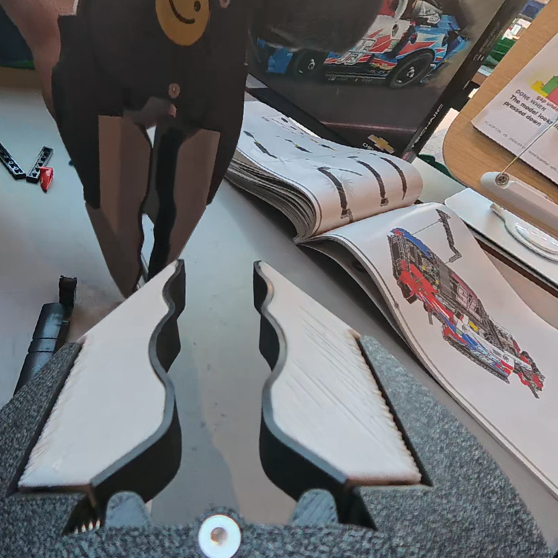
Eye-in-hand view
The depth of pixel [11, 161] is 0.250 m.
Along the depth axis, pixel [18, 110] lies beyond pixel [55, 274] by 0.104 m.
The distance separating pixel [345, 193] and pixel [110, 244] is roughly 0.220 m.
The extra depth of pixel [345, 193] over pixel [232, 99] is 0.151 m.
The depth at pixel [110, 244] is 0.179 m.
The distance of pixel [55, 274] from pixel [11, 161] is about 0.116 m.
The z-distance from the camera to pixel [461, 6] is 0.459 m.
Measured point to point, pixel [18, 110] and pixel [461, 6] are 0.476 m apart.
